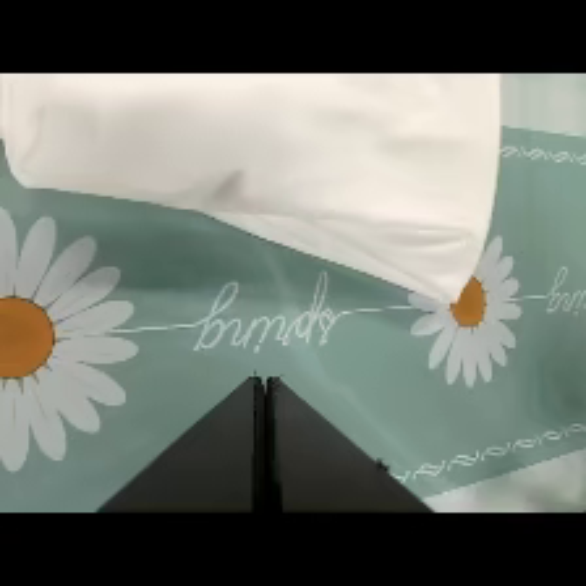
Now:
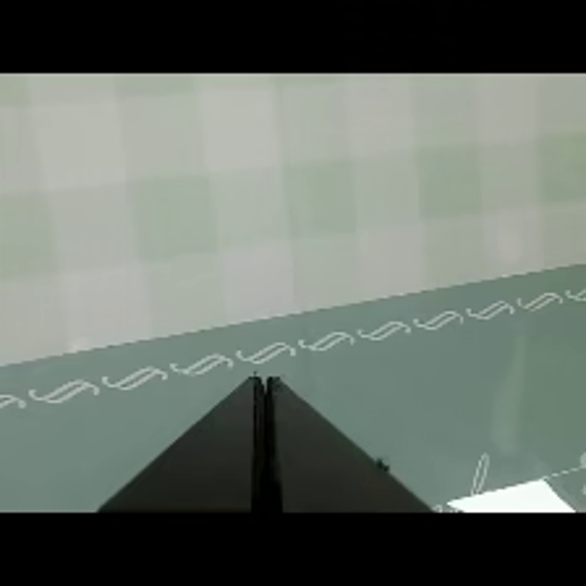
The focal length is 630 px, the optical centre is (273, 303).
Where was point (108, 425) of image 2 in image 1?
out of view
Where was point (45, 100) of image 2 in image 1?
out of view
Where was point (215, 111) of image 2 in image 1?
out of view
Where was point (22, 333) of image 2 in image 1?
out of view
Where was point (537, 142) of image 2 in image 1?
out of view
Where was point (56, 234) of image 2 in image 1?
out of view
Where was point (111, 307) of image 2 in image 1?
out of view
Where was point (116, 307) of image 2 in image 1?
out of view
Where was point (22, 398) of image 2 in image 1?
out of view
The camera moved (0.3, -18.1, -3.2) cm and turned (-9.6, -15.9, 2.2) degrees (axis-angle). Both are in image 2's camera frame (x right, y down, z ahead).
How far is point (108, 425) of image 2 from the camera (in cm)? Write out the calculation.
Same point in image 1: out of view, so can't triangulate
Depth ≈ 32.2 cm
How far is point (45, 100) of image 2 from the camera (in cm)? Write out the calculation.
Same point in image 1: out of view, so can't triangulate
Depth ≈ 29.6 cm
